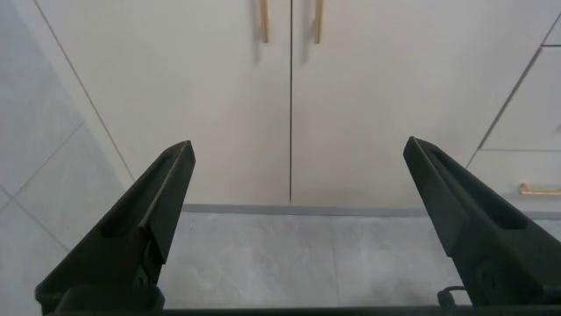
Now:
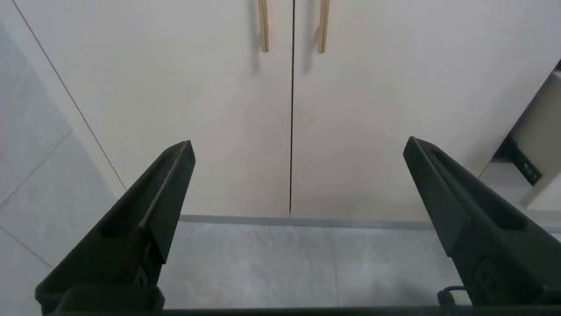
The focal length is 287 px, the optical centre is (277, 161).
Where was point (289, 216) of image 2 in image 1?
[290, 204]
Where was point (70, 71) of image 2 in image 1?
[83, 64]
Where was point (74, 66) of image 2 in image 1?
[88, 59]
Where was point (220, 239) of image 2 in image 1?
[223, 228]
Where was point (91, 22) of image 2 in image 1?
[104, 17]
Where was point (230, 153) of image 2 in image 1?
[232, 141]
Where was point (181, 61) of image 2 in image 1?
[187, 52]
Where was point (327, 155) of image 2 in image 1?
[325, 143]
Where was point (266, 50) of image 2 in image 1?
[266, 41]
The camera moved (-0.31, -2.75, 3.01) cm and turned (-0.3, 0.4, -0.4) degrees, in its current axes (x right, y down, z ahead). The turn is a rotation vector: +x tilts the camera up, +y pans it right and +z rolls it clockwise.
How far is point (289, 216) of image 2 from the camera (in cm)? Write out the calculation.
Same point in image 1: (290, 204)
Lens distortion: small
Without the rotation = (290, 204) rotated by (0.3, -0.4, 0.4) degrees = (288, 203)
Parallax in y = 203 − 216 = -13 px
Pixels from centre = 203 − 161 = 42 px
Depth = (focal length × move down − pixels from centre × move ahead) ÷ parallax = (287 × (-2.75) − 42 × 3.01) ÷ (-13) = (-789.25 − 126.42) ÷ (-13) = -915.67 ÷ (-13) = 70.4 cm
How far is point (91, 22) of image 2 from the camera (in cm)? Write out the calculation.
Same point in image 1: (104, 17)
Lens distortion: small
Without the rotation = (104, 17) rotated by (0.3, -0.4, 0.4) degrees = (102, 13)
Parallax in x = 102 − 91 = 11 px
Pixels from centre = 102 − 277 = -175 px
Depth = (focal length × move right − pixels from centre × move ahead) ÷ parallax = (287 × (-0.31) − (-175) × 3.01) ÷ 11 = (-88.97 − (-526.75)) ÷ 11 = 437.78 ÷ 11 = 39.8 cm
